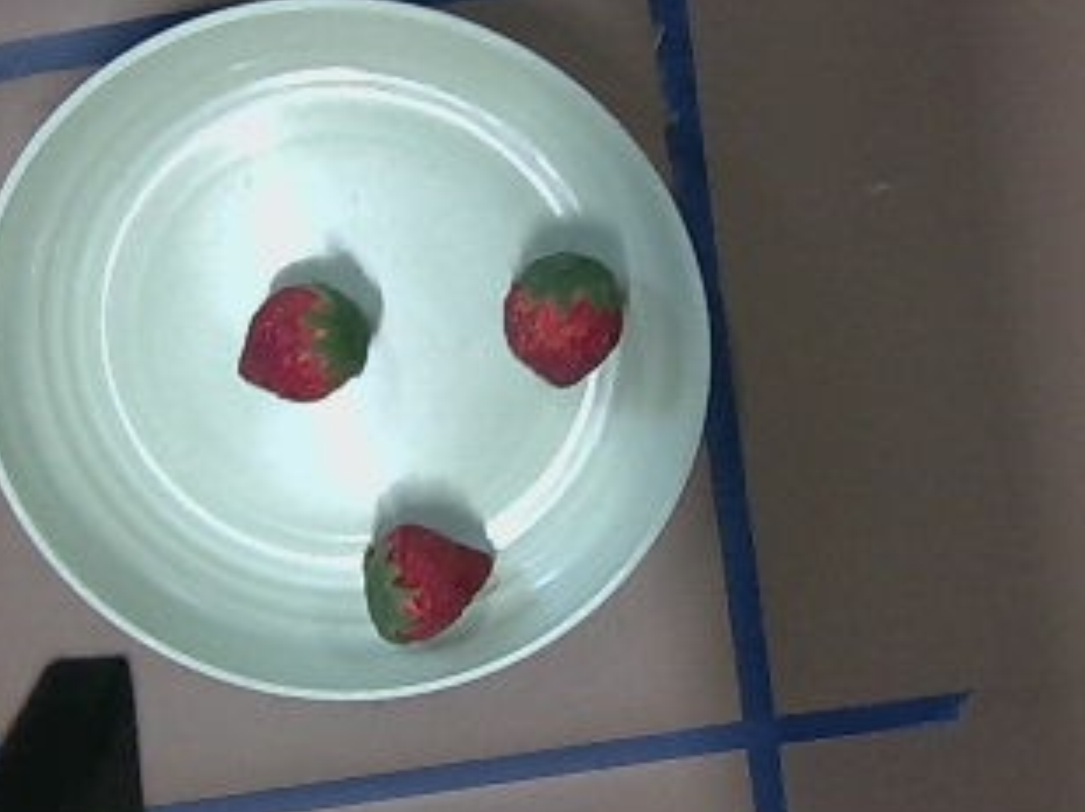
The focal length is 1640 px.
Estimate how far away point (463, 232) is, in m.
0.440
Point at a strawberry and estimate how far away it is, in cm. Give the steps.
Location: (561, 302)
Opposite edges: (519, 358), (608, 269)
Size in pixels = √((608 − 519)² + (358 − 269)²) = 126 px
Physical size ≈ 3.3 cm
Depth = focal length × physical size ÷ size in pixels = 1640 × 3.3 ÷ 126 = 43.0 cm
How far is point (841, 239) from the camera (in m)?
0.446
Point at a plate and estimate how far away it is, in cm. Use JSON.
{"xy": [376, 145], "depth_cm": 43.1}
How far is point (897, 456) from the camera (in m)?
0.468
